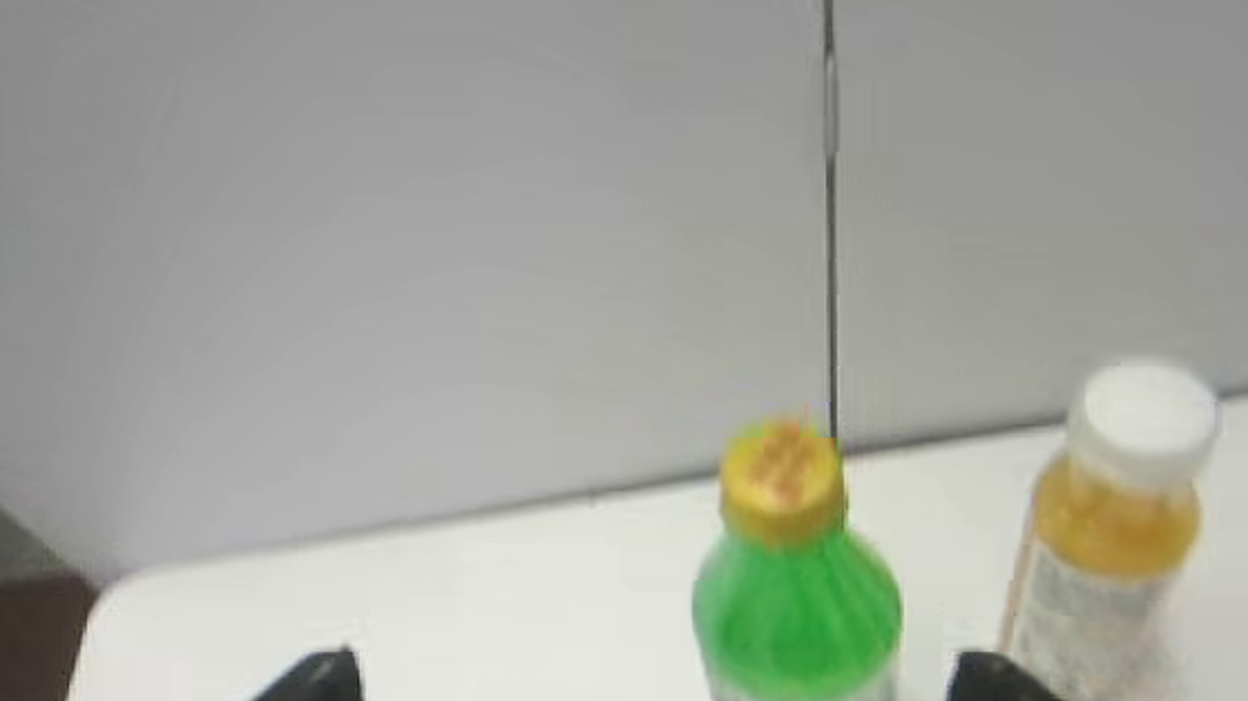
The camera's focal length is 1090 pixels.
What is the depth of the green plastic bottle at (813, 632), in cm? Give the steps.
Actual span ≈ 6.1 cm
Opposite edges: (695, 632), (903, 632)
Span in pixels = 903 − 695 = 208 px
Depth = focal length × actual span / span in pixels = 1090 × 6.1 / 208 = 32.0 cm
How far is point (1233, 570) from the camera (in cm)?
49.0
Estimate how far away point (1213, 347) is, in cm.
52.1
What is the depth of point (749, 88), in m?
0.383
